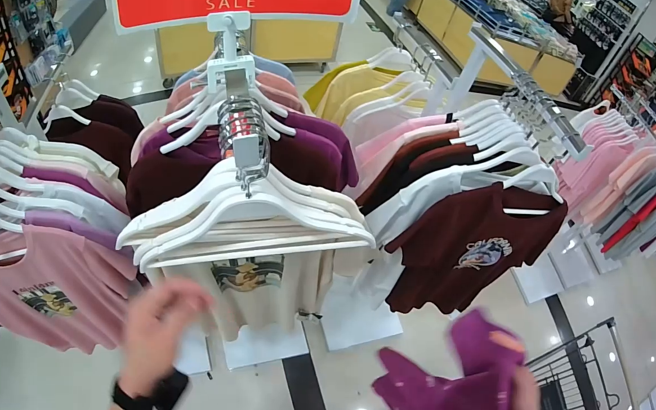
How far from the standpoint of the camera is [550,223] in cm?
69.6

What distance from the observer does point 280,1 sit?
329 millimetres

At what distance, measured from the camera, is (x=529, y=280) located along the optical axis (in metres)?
1.898

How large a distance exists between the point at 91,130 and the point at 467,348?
38.74 inches

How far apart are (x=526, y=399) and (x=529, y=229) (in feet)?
1.418

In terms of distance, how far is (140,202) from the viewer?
1.874 feet

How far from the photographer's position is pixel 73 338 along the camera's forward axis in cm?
75.6

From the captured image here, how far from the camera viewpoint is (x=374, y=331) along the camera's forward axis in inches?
59.81

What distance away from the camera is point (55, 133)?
72.2 centimetres

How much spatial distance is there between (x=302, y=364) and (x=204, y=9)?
149.8 cm

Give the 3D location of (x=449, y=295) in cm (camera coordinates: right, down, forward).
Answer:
(38.0, 27.9, 100.9)

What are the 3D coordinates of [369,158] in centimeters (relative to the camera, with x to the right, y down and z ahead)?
(9.1, -10.4, 76.2)

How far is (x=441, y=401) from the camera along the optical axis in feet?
1.473

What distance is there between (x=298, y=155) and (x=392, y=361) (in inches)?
18.75

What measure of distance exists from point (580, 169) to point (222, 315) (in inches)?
68.08

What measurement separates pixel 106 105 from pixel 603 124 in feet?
6.732

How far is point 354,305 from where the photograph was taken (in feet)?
5.110

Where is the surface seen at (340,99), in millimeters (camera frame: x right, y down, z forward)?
(36, -351, 1110)
